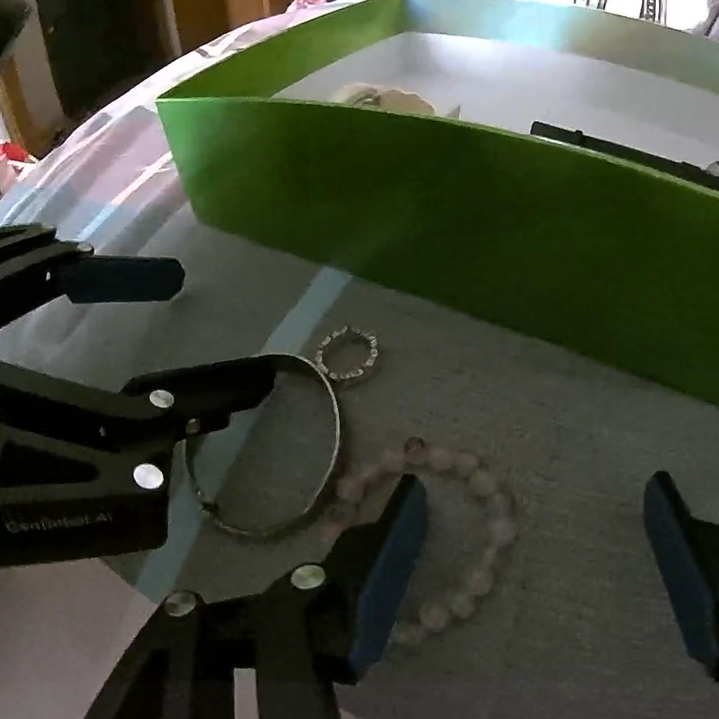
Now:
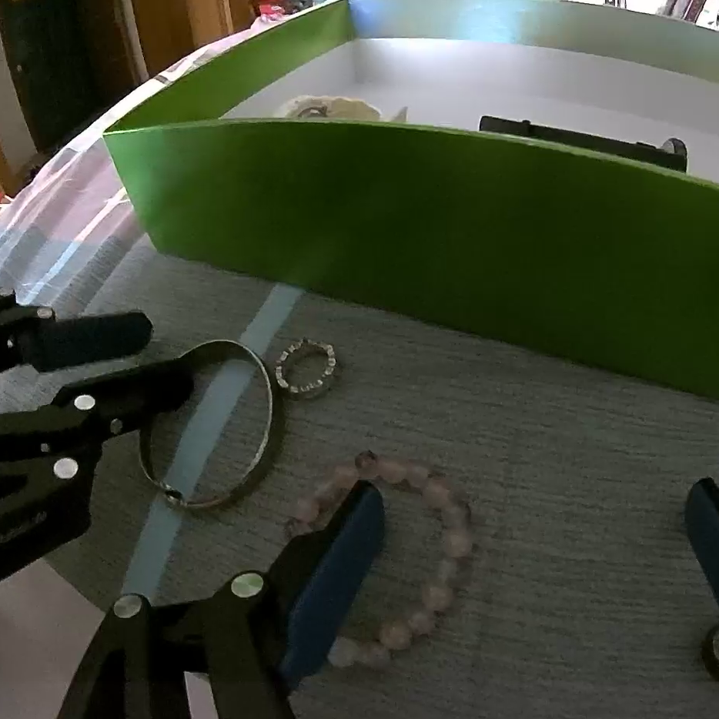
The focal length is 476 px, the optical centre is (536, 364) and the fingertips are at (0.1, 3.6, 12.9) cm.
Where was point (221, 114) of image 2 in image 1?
[274, 92]
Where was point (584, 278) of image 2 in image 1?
[635, 288]
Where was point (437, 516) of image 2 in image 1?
[481, 504]
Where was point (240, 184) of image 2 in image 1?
[290, 163]
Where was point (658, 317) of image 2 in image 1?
[700, 332]
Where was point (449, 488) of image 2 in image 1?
[495, 478]
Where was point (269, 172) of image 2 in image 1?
[322, 155]
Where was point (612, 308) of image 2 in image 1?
[657, 319]
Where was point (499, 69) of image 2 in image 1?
[548, 75]
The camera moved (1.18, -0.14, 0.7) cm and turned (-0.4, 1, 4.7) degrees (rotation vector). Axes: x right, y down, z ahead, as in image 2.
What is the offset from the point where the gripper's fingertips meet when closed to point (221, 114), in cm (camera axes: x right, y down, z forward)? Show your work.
Same point in image 1: (274, 92)
Lens distortion: too large to triangulate
Estimated depth ≈ 18.9 cm
Right of the camera ≈ -17.2 cm
Down from the camera ≈ -13.6 cm
From the fingertips = (right, down, depth) − fingertips = (-17.2, -13.6, 18.9) − (0.1, 3.6, 12.9) = (-17.3, -17.2, 6.0) cm
Between the fingers? no
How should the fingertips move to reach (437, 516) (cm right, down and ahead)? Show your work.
Same point in image 1: (481, 504)
Lens distortion: small
Without the rotation = (481, 504) rotated by (0.4, -1, -4.7) degrees = (484, 505)
Disparity in x = 484 − 437 = 47 px
Pixels from centre = 484 − 536 = -52 px
Depth = (focal length × move right − pixels from centre × move ahead) ÷ disparity = (476 × 1.18 − (-52) × 0.7) ÷ 47 = (561.68 − (-36.4)) ÷ 47 = 598.08 ÷ 47 = 12.7 cm
Right of the camera ≈ -2.8 cm
Down from the camera ≈ 4.3 cm
From the fingertips = (right, down, depth) − fingertips = (-2.8, 4.3, 12.7) − (0.1, 3.6, 12.9) = (-2.9, 0.7, -0.2) cm
Between the fingers? maybe
